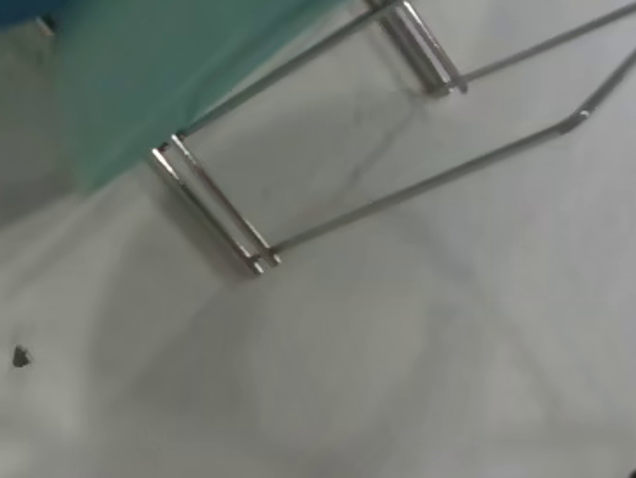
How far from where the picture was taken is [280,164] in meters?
0.287

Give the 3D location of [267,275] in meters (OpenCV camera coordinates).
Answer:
(-0.013, 0.009, 0.279)

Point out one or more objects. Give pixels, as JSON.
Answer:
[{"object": "silver wire plate rack", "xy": [482, 129]}]

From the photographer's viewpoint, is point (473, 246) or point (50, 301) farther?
point (473, 246)

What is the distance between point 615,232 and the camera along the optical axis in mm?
352

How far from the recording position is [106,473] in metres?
0.247

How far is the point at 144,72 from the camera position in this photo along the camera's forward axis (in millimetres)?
141

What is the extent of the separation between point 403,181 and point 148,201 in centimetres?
8.0

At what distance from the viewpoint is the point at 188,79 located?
136 mm

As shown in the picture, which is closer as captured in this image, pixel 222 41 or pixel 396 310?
pixel 222 41

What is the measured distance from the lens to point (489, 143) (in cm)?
32.9

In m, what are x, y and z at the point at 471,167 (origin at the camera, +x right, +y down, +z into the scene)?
(0.046, -0.021, 0.323)

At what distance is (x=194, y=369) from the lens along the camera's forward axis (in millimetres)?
263

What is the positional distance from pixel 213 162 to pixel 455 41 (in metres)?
0.095

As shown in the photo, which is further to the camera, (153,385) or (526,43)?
(526,43)

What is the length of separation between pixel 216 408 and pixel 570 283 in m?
0.129

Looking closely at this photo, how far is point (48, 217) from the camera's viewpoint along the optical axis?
0.250m

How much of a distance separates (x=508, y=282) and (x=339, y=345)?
64 millimetres
